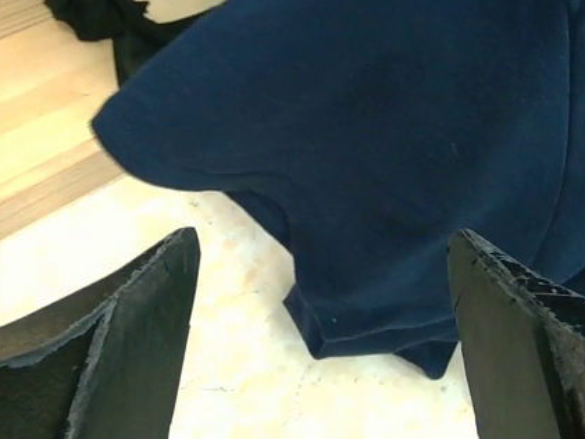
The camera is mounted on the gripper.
What's the range from the camera to the surface at (x=229, y=336)? No need to be exact. 450 mm.
How far away does the surface at (x=168, y=3) sit from the point where this was shot? No need to be exact. 487 mm.
Compute the depth of the surface at (x=249, y=286) in camera coordinates. No need to be exact. 469 mm.
please estimate depth for the surface at (x=0, y=391)
No need to be exact. 63 mm.
